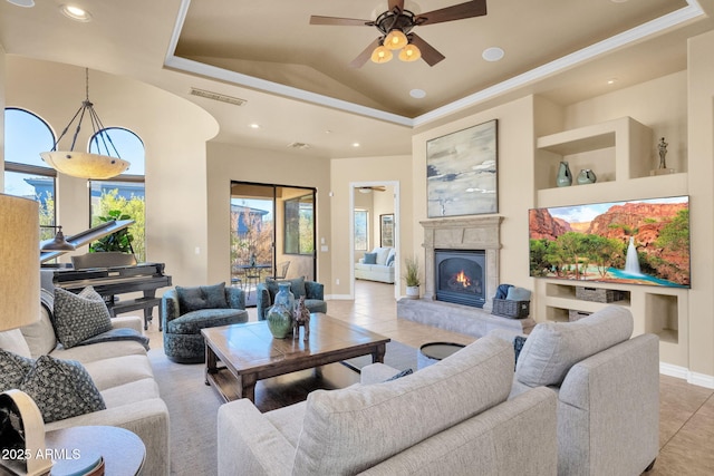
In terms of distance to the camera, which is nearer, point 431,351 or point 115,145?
point 431,351

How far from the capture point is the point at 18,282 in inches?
30.7

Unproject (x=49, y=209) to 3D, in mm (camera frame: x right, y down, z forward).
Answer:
(-5167, -488, 5859)

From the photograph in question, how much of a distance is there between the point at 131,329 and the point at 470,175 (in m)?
4.49

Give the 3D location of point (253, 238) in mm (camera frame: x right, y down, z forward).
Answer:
(-2059, 0, 6953)

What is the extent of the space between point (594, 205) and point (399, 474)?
4017 mm

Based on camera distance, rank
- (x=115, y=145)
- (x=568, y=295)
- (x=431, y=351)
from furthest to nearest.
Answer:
(x=115, y=145) > (x=568, y=295) > (x=431, y=351)

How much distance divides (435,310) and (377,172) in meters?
3.49

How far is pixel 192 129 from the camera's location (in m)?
6.36

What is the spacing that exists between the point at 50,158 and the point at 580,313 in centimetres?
618

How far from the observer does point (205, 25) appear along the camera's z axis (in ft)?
11.6

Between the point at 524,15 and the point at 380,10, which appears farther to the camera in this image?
the point at 524,15

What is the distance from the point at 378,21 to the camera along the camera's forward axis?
2.83m

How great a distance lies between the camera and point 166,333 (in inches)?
142

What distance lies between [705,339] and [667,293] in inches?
18.4

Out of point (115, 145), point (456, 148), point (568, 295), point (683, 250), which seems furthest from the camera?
point (115, 145)

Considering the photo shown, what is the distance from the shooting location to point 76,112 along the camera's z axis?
600cm

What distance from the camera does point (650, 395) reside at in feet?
6.10

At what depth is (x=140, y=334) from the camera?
307cm

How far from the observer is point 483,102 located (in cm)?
460

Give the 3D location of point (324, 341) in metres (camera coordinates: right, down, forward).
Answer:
(-0.27, 0.84, 2.82)

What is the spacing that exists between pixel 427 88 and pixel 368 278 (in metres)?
6.70

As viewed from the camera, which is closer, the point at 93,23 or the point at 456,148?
the point at 93,23
